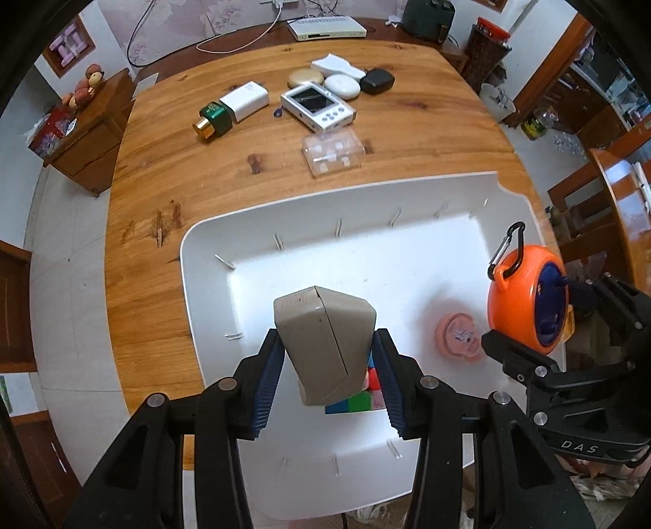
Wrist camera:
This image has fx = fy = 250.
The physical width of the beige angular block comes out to 4.3 cm.
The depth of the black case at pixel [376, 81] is 28.2 cm.
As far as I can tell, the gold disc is 28.4 cm from the camera.
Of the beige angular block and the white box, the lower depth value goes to the beige angular block.
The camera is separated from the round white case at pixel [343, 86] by 27.7 cm.
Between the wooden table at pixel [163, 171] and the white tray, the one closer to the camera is the white tray.
